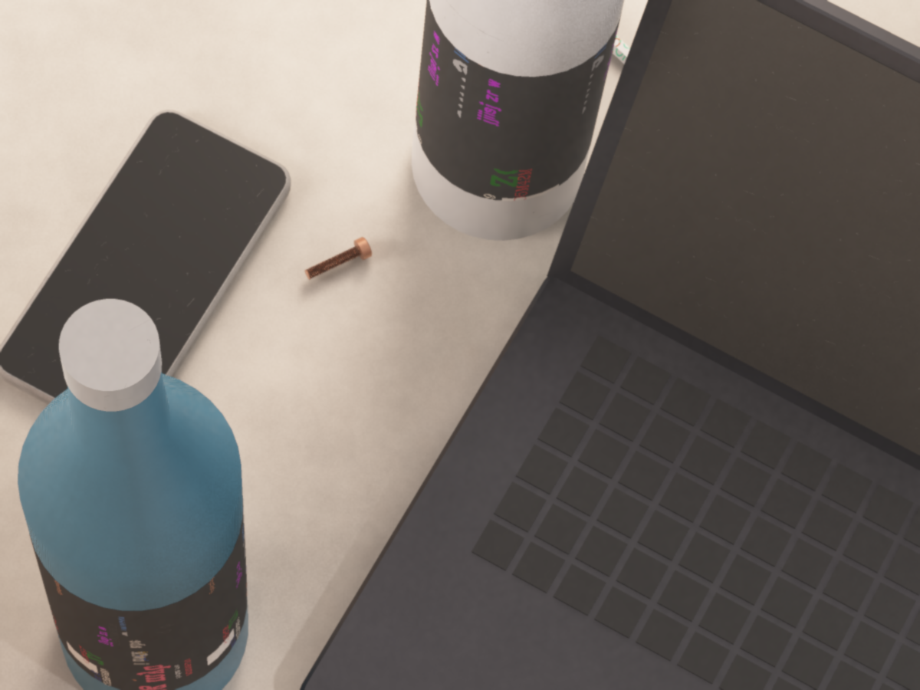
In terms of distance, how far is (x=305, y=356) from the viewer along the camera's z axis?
1.127 metres

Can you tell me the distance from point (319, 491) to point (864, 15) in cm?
33.7

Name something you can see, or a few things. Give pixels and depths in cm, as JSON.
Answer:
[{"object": "phone", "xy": [153, 246], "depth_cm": 113.3}, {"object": "bolt", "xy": [341, 258], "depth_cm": 113.8}]

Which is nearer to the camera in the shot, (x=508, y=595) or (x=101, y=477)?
(x=101, y=477)

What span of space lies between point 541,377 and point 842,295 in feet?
0.441

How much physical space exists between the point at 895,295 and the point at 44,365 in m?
0.351

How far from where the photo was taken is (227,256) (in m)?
1.133

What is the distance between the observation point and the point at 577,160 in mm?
1113

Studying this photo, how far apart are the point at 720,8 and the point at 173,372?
0.284 m

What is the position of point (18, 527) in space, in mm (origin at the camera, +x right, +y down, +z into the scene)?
(-181, 75, 1090)

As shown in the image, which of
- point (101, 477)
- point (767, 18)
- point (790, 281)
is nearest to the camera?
point (101, 477)

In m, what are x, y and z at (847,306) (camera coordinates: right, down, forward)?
(0.155, -0.016, 1.066)

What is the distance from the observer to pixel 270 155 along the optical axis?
3.812 feet

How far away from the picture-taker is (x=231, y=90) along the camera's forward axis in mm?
1173

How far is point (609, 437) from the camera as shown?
1.107m

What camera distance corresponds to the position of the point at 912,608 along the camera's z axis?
1088 mm

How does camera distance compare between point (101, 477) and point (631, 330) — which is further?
point (631, 330)

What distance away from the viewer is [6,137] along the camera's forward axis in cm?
115.7
